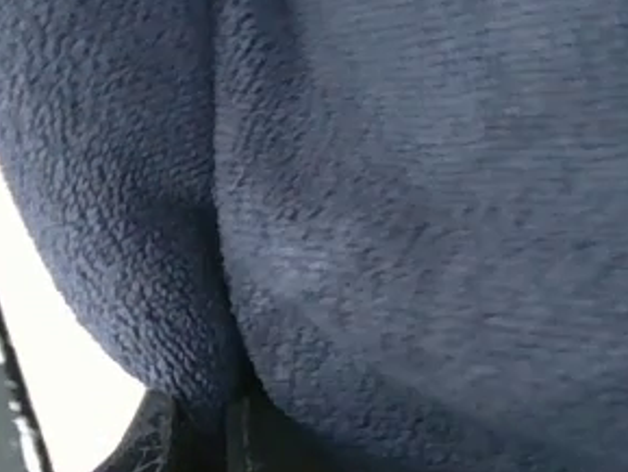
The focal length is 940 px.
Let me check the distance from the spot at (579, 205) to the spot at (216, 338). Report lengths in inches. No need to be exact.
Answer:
2 inches
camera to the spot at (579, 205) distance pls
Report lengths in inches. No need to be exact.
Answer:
4 inches
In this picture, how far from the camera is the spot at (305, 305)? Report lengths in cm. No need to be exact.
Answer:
12 centimeters
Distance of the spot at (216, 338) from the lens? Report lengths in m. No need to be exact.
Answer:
0.13 meters
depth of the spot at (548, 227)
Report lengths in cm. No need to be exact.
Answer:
10 centimeters
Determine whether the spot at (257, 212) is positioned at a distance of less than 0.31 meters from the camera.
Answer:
yep
